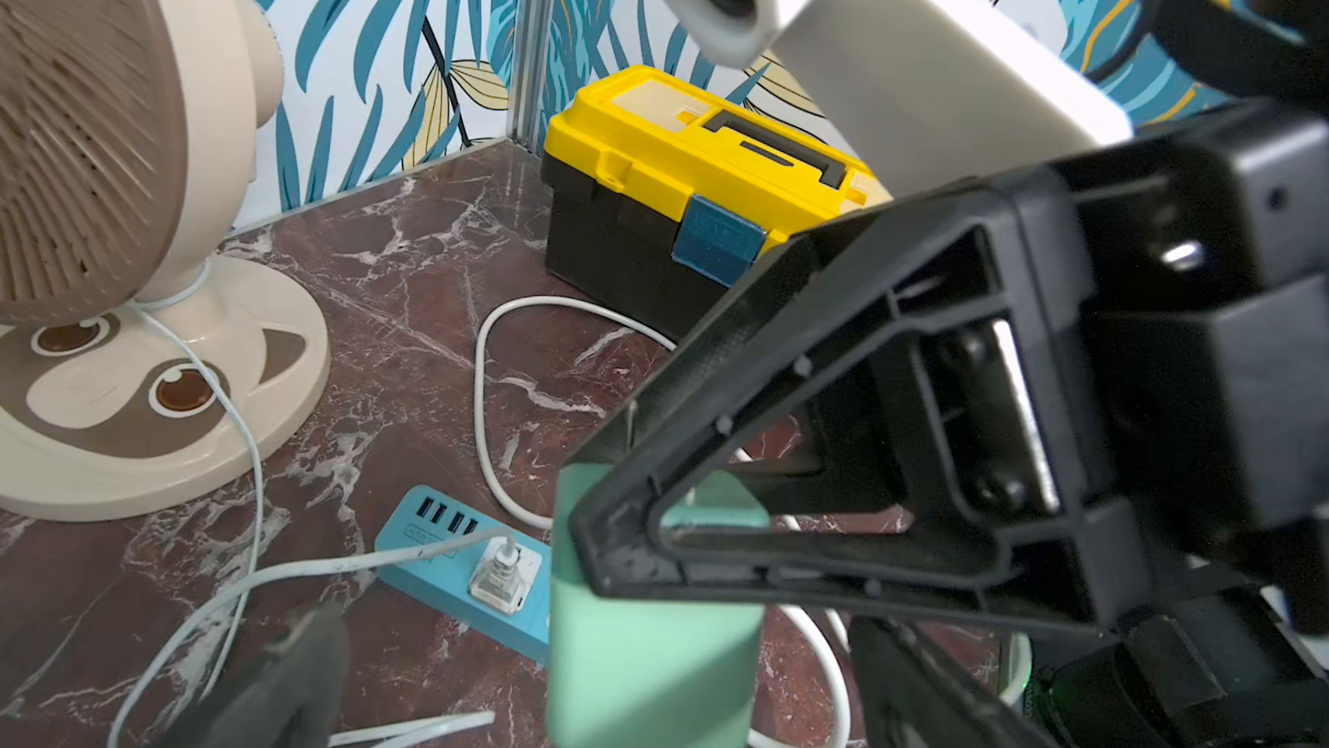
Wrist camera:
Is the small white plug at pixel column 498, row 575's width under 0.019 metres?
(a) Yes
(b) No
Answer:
b
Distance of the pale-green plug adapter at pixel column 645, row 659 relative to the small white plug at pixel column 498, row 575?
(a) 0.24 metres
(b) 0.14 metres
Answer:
a
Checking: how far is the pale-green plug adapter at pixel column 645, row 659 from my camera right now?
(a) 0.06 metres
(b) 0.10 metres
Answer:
b
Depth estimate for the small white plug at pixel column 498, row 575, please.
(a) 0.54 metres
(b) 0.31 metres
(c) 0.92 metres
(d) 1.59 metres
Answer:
b
